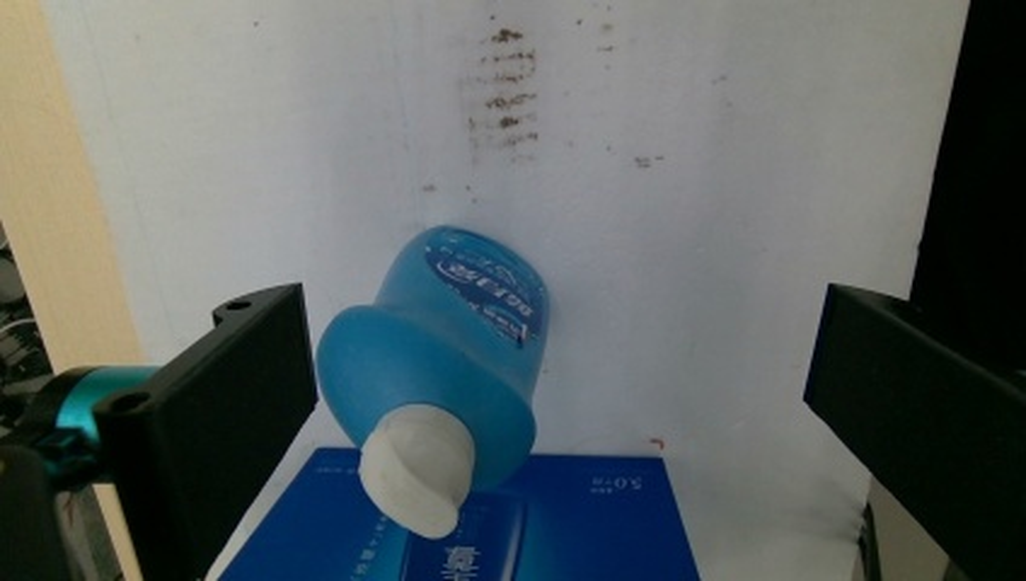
<question>If a second camera were placed far out along the first camera's view direction, facing back at it, which object would it see as closer, the white cap at <417, 446> or the label at <492, 282>?</question>
<answer>The label</answer>
<question>With +z pointing forward from the camera, does the bottle at <429, 357> have the lesser z coordinate compared with the label at <492, 282>?</question>
<answer>Yes</answer>
